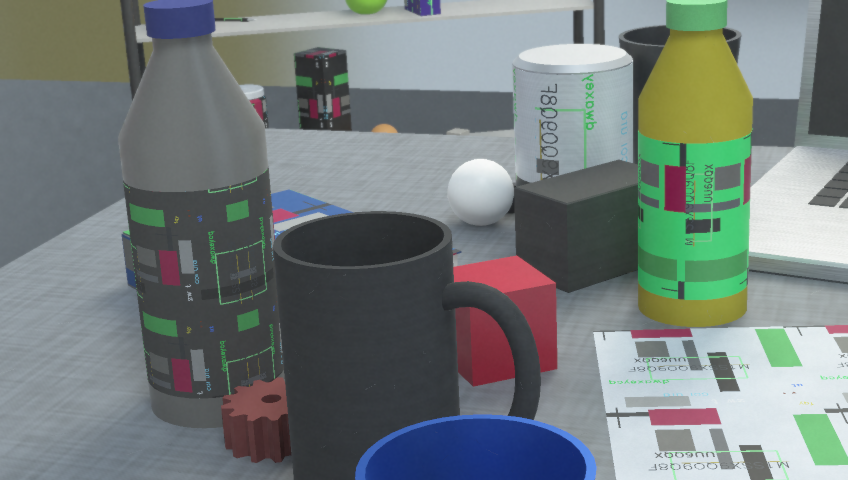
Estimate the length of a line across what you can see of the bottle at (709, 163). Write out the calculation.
Actual span ≈ 5.6 cm
Endpoints: (638, 163), (750, 163)
Apparent span = 750 - 638 = 112 px
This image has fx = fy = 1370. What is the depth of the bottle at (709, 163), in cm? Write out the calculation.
Depth = focal length · actual span / apparent span = 1370 · 5.6 / 112 = 68.5 cm
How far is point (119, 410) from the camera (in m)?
0.651
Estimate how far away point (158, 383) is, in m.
0.632
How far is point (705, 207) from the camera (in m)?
0.691
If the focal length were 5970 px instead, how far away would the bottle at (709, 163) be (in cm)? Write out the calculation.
Depth = focal length · actual span / apparent span = 5970 · 5.6 / 112 = 298.5 cm
